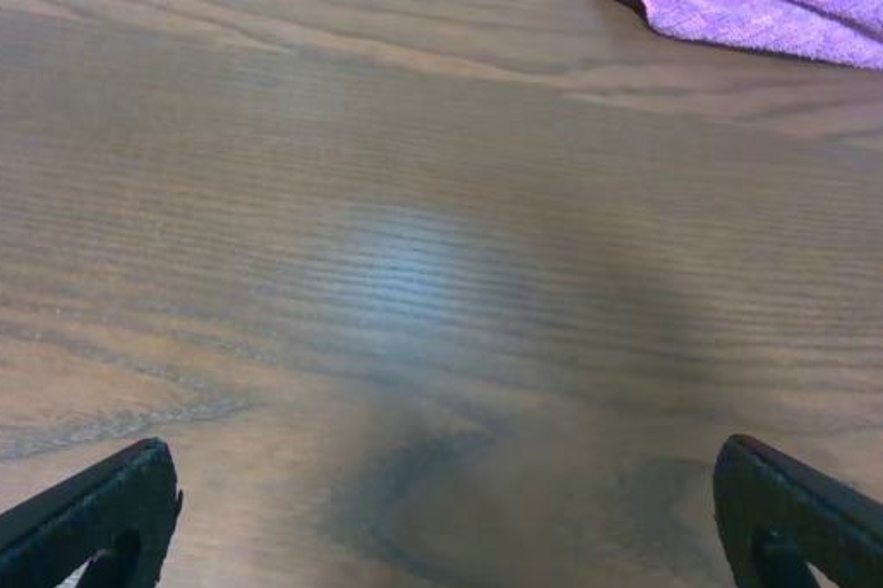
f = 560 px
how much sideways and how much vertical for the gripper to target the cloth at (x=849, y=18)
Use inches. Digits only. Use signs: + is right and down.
(+9.0, -3.0)

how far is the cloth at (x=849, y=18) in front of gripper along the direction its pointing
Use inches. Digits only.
10.6

